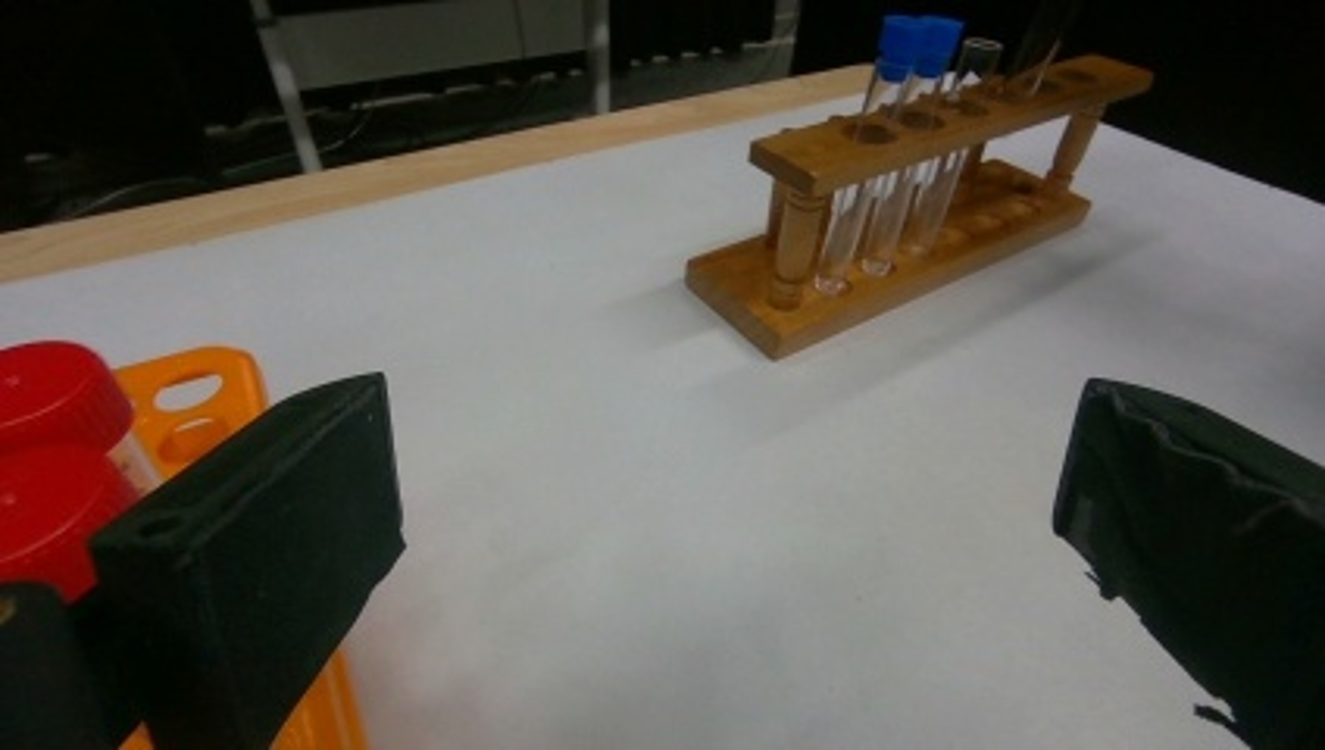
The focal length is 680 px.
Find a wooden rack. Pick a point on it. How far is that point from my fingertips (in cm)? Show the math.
Where the fingertips would meet: pixel (720, 421), depth ≈ 11.4 cm
Wooden rack: pixel (1014, 207), depth ≈ 38.1 cm
Ahead = object depth − fingertip depth = 38.1 − 11.4 = 26.7 cm
Right of the fingertips ≈ 18.9 cm
Down from the fingertips ≈ -10.3 cm
Straight-line distance = √(ahead² + right² + down²) = √(26.7² + 18.9² + (-10.3)²) = 34.3 cm
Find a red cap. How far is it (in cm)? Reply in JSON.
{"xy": [67, 492], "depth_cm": 8.4}
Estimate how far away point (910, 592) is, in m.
0.21
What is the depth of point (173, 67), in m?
1.30
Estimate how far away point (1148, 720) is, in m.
0.19
